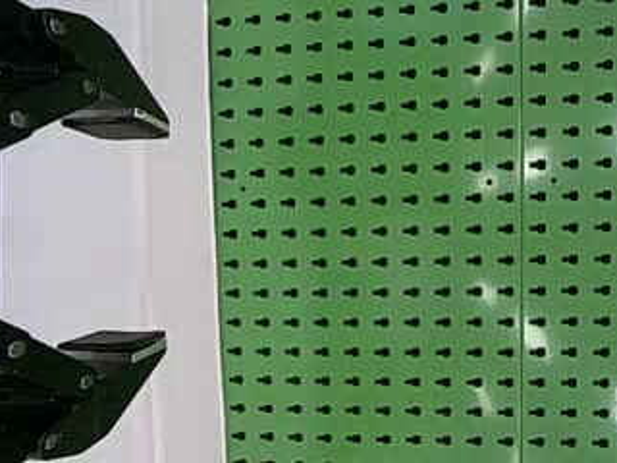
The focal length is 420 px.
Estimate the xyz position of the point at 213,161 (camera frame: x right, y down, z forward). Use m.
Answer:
(-0.156, -0.117, 0.711)

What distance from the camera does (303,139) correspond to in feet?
2.241

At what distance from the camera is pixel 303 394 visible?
701 mm

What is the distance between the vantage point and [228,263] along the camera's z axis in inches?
28.27

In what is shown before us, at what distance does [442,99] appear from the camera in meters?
0.641

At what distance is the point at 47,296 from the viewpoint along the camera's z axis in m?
0.365

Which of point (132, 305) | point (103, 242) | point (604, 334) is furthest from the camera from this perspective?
point (604, 334)

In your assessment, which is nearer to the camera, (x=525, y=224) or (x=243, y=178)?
(x=525, y=224)

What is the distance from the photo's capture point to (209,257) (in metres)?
0.687

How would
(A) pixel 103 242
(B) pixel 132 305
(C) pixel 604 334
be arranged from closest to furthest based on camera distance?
(A) pixel 103 242 < (B) pixel 132 305 < (C) pixel 604 334

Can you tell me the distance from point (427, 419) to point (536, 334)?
0.225m

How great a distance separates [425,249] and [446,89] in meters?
0.255

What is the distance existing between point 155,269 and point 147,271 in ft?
0.057

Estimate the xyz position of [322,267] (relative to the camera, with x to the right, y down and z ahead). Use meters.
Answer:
(0.025, 0.059, 0.690)

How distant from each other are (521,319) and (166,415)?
1.758 feet

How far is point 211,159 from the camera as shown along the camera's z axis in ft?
2.306

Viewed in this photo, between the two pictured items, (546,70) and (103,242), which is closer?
(103,242)

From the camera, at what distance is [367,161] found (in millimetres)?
666

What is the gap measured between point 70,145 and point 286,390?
49.9cm

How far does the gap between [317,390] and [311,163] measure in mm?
379

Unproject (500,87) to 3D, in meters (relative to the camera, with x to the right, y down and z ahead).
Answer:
(0.299, -0.225, 0.624)

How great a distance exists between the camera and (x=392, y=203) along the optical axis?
66.2 centimetres

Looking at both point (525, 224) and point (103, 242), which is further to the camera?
point (525, 224)
